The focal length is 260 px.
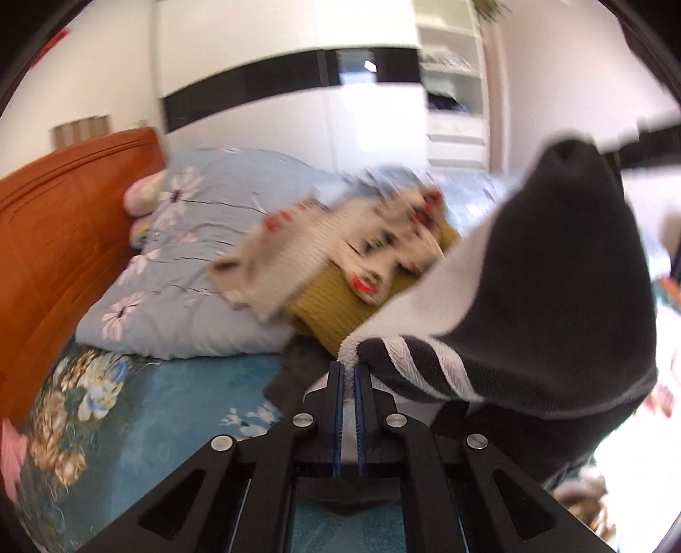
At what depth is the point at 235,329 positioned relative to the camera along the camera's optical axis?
393 mm

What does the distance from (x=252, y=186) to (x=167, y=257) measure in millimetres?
380

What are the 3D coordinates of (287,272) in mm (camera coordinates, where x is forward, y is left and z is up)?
(344, 76, 37)

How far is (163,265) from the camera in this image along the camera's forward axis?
0.57 meters

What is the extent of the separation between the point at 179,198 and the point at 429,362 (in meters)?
0.92

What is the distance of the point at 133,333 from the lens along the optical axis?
0.39 m

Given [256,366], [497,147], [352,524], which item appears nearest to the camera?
[352,524]

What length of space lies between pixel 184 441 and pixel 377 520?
27.7 cm

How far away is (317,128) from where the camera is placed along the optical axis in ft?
4.20

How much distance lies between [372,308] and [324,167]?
138.5 centimetres

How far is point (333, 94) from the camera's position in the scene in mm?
1163

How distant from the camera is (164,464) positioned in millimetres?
250

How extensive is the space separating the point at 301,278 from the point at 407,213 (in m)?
0.16

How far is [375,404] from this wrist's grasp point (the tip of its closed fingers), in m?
0.05

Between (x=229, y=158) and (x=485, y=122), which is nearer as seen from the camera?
(x=229, y=158)

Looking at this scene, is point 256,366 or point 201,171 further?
point 201,171

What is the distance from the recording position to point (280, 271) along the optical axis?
0.35 m

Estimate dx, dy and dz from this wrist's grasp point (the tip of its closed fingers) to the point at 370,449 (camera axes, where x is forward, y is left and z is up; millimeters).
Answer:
(-65, -7, -8)

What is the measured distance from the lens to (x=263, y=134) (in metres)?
1.27

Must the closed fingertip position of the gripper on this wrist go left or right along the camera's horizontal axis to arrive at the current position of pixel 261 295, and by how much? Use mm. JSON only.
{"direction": "left", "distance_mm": 118}

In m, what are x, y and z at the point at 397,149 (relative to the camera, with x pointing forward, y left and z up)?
(1.394, -0.323, 0.915)

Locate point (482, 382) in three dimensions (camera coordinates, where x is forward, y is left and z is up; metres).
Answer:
(0.102, -0.061, -0.037)

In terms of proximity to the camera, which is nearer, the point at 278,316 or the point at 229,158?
the point at 278,316

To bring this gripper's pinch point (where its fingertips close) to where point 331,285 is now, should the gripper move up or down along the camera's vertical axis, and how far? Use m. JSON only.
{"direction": "up", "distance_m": 0.052}

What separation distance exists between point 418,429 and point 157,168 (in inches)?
60.58

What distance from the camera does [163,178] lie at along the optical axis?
0.71m

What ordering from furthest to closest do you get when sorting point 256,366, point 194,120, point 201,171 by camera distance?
point 194,120, point 201,171, point 256,366
